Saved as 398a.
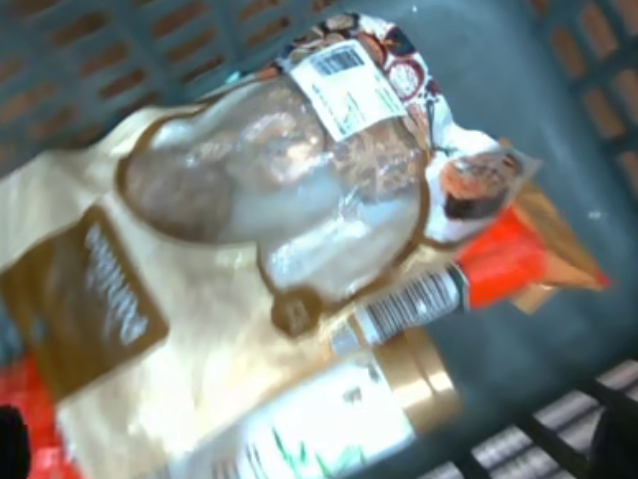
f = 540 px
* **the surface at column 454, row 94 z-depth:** 292mm
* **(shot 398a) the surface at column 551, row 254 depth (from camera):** 245mm
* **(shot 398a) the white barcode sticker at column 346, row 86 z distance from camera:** 250mm
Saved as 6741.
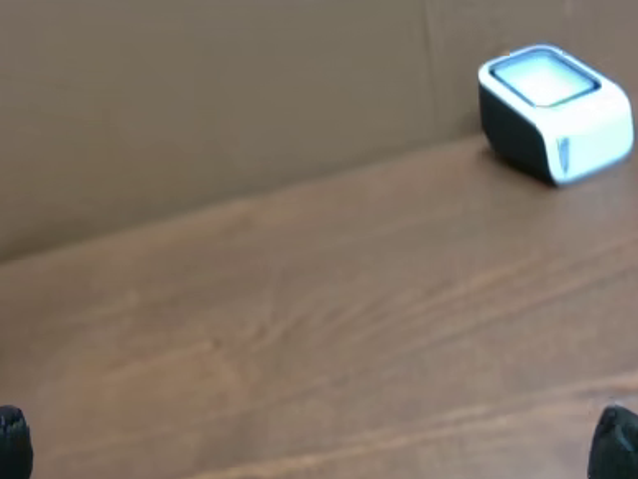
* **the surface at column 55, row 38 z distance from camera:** 545mm
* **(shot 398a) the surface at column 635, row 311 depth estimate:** 281mm
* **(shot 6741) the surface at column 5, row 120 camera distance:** 580mm
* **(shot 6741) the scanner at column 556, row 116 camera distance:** 455mm
